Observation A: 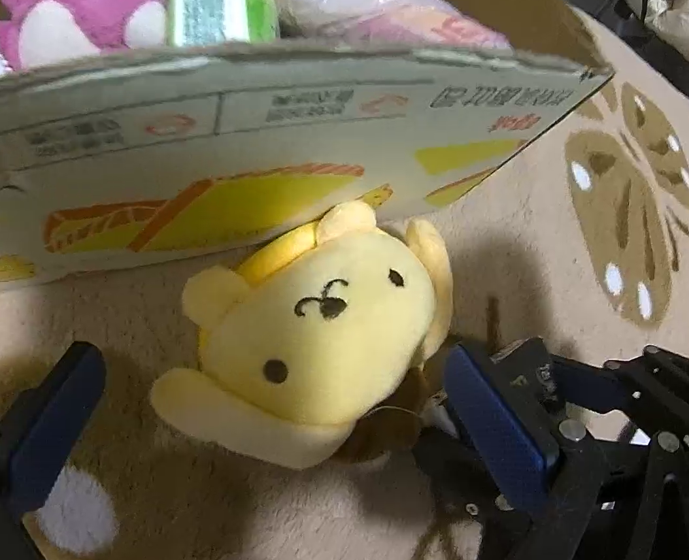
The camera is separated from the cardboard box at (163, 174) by 7cm.
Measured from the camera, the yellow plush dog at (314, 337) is 11cm away.
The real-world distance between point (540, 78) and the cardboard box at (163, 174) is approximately 9cm.
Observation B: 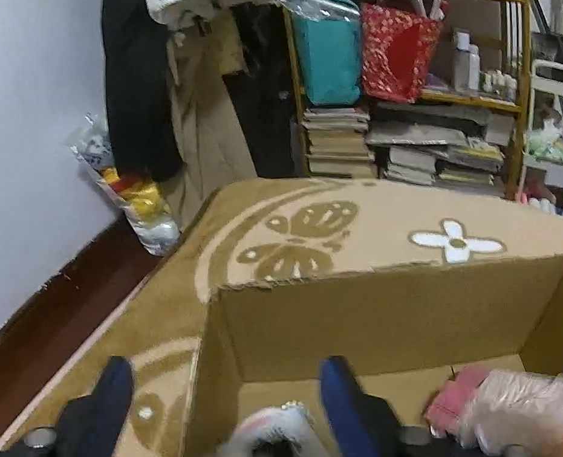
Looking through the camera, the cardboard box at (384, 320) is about 22cm away.
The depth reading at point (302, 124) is 108cm.
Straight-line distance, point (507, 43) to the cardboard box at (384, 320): 119cm.
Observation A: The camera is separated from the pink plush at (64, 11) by 9cm.
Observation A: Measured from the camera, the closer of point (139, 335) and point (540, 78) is point (540, 78).
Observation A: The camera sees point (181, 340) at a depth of 14cm.
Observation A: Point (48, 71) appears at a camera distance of 4cm.
